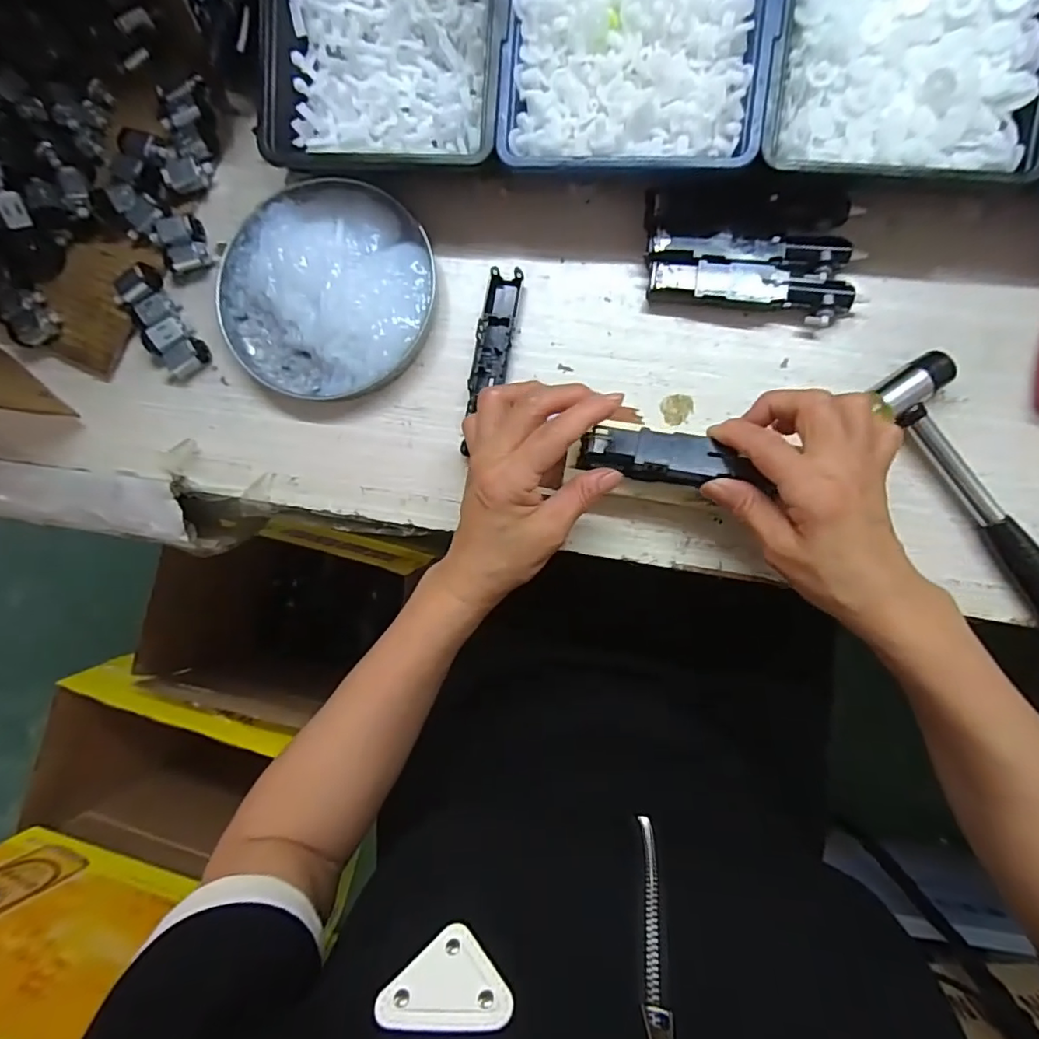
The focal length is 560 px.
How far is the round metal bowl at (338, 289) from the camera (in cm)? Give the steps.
Edges: (326, 178), (326, 401)
Real size ≈ 14.6 cm
Size in pixels = 401 − 178 = 223 px
Depth = focal length × real size ÷ size in pixels = 560 × 14.6 ÷ 223 = 36.7 cm
